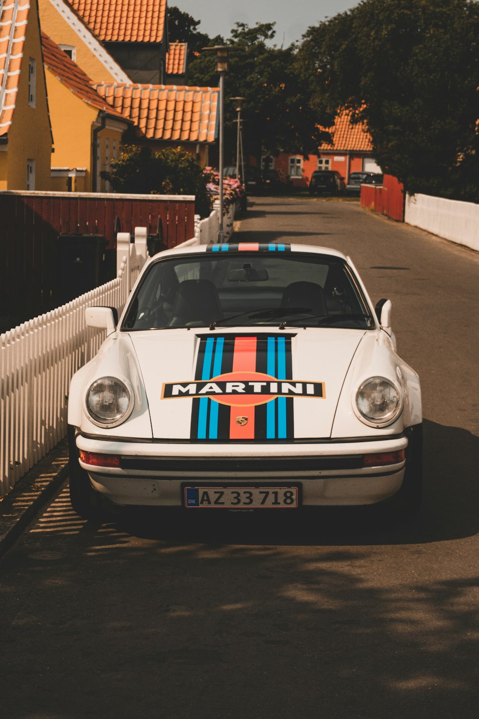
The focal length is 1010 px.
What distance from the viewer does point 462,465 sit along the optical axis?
7223 mm

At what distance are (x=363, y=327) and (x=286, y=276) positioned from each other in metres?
16.0

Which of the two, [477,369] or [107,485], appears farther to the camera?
[477,369]

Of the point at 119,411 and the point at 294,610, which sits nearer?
the point at 294,610

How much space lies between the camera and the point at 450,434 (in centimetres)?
820

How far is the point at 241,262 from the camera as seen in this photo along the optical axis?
7102 mm

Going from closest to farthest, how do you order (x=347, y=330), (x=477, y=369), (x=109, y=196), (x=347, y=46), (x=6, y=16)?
(x=347, y=330), (x=477, y=369), (x=109, y=196), (x=6, y=16), (x=347, y=46)

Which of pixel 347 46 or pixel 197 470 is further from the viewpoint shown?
pixel 347 46

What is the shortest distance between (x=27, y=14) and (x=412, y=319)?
13.1 meters

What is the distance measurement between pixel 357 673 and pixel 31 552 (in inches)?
85.3

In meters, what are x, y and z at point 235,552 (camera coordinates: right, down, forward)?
(-0.02, 1.03, 5.42)

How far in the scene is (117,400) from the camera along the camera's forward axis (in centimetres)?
552

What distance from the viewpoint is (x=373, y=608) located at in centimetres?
463

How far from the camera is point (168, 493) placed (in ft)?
17.4

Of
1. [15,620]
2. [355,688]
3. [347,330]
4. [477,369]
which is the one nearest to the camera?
[355,688]

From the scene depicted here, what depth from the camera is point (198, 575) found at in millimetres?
5059

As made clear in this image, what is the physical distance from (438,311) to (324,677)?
13.4 m

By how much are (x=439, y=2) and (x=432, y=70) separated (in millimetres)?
17917

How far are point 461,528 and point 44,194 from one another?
14159 mm

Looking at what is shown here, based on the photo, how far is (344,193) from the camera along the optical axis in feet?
253

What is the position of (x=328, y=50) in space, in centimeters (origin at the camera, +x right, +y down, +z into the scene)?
(530, -1844, 6050)

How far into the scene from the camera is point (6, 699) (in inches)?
147

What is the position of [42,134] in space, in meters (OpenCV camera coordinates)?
(-5.02, -5.73, 25.84)
